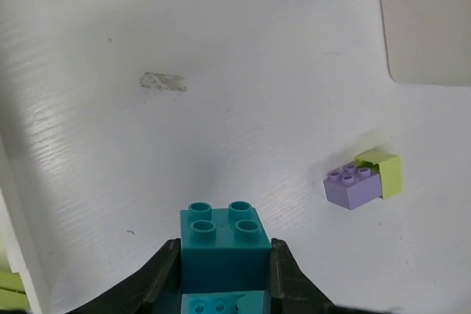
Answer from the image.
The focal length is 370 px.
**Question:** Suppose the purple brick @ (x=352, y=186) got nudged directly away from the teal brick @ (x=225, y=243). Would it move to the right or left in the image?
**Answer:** right

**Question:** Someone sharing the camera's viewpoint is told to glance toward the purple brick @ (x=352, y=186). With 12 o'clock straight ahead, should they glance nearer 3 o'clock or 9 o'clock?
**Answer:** 3 o'clock

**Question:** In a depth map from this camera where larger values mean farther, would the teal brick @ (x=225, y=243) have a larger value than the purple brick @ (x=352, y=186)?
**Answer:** no

